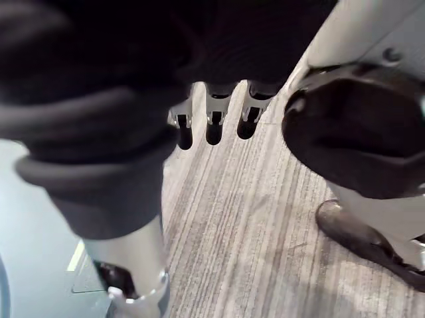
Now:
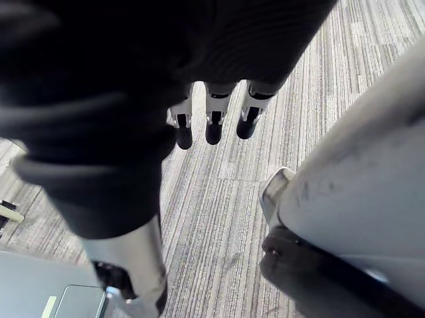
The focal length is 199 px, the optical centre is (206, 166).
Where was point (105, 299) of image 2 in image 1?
hidden
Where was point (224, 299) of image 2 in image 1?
[250, 234]
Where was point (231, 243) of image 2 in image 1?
[261, 185]
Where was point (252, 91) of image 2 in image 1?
on the gripper
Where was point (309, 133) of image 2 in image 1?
hidden
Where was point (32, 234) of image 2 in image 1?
hidden
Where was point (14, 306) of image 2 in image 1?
[57, 215]
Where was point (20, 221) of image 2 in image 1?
hidden
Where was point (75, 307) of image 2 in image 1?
hidden
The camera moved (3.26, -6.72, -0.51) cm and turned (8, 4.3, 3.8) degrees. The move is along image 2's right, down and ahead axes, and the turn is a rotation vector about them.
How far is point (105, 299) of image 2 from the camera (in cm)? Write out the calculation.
Same point in image 1: hidden, so can't triangulate
Estimated depth ≈ 40.0 cm
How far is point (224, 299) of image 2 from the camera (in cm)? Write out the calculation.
Same point in image 1: (250, 234)
Lens distortion: small
Without the rotation = (250, 234) rotated by (-8, -4.3, -3.8) degrees = (242, 263)
Disparity in y = 263 − 299 = -36 px
Pixels from centre = 263 − 166 = 97 px
Depth = (focal length × move down − pixels from centre × move ahead) ÷ disparity = (199 × (-6.72) − 97 × (-0.51)) ÷ (-36) = (-1337.28 − (-49.47)) ÷ (-36) = -1287.81 ÷ (-36) = 35.8 cm
